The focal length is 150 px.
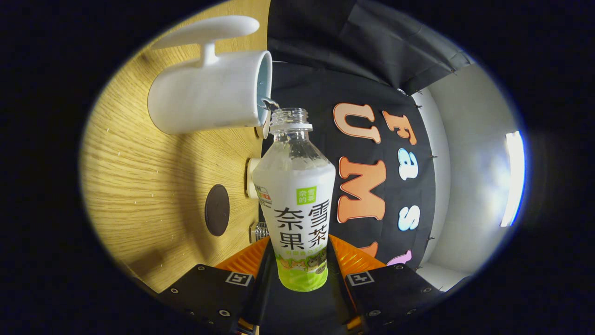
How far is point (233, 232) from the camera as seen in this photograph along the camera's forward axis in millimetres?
259

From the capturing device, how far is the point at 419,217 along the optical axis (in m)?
0.811

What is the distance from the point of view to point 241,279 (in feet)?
0.202

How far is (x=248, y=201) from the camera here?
0.390 meters

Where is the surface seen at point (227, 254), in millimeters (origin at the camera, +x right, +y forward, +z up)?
(-132, 211, -165)

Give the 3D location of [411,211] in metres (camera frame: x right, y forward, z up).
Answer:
(0.721, 0.781, -0.285)

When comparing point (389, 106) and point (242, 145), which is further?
point (389, 106)

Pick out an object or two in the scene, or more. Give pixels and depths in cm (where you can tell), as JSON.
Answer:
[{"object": "wooden table", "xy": [139, 186]}, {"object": "white ceramic mug", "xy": [209, 95], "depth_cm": 6.3}, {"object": "clear plastic bottle", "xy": [297, 195]}, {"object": "dark round coaster", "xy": [216, 210], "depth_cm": 20.2}]

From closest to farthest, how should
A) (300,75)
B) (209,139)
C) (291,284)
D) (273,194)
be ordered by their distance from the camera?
(273,194) < (291,284) < (209,139) < (300,75)

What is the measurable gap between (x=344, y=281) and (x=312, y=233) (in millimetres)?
46

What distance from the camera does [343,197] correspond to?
676mm

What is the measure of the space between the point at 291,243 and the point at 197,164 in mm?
150

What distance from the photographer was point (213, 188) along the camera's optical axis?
0.636 ft

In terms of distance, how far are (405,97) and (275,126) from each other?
1.670 m

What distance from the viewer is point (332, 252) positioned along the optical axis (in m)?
0.109

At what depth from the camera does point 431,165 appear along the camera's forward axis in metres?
0.967

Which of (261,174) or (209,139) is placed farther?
(209,139)

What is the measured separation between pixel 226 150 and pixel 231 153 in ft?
0.076
